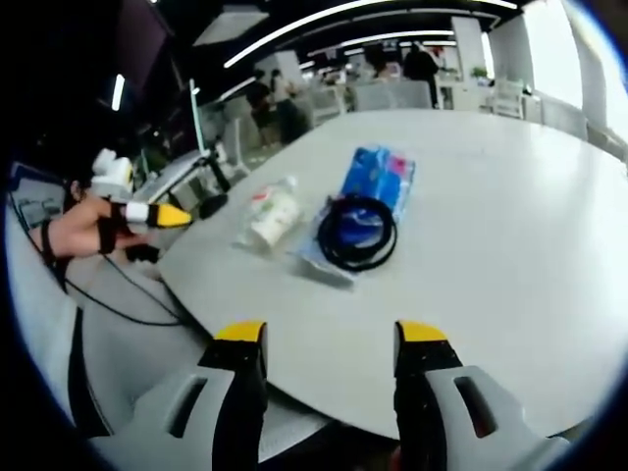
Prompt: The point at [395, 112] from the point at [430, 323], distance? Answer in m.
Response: 1.026 metres

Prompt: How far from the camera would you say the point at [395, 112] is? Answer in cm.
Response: 89.0 centimetres

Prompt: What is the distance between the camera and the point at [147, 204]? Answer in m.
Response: 0.200 metres

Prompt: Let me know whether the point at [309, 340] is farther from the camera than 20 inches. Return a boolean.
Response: False

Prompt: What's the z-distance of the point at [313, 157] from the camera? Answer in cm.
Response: 60.8 centimetres

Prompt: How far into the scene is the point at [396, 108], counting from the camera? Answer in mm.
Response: 960 millimetres

